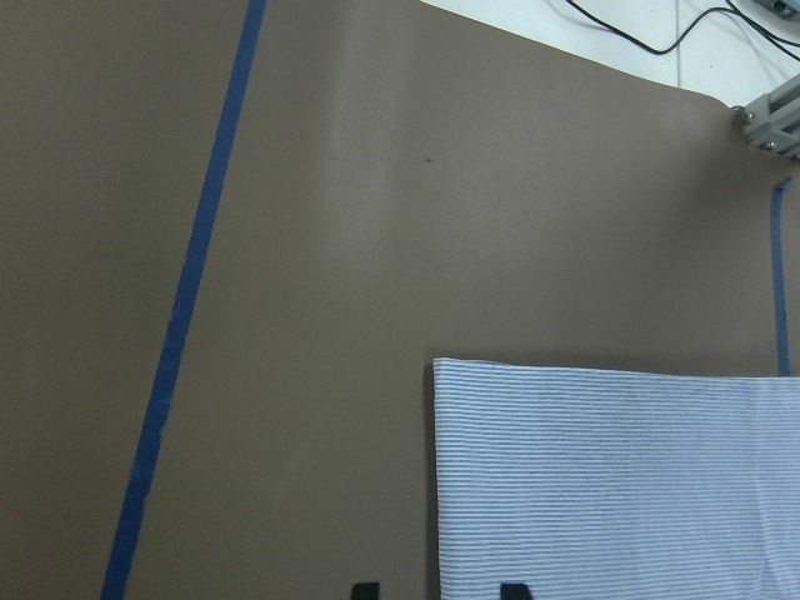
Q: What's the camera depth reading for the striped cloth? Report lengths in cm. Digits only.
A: 33.3
